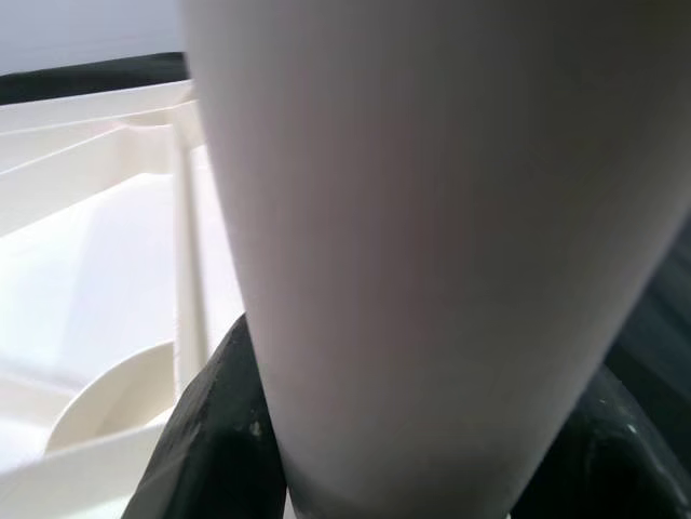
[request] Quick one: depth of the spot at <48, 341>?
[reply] The scene depth at the spot at <48, 341> is 17.3 cm.
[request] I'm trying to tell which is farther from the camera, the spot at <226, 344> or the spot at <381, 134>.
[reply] For the spot at <226, 344> versus the spot at <381, 134>, the deeper object is the spot at <226, 344>.
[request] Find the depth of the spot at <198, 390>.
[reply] The scene depth at the spot at <198, 390> is 6.3 cm.
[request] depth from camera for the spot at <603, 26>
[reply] From the lens, the spot at <603, 26> is about 3.4 cm away.
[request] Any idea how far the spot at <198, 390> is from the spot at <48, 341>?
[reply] In the real scene, the spot at <198, 390> and the spot at <48, 341> are separated by 14.7 cm, point to point.
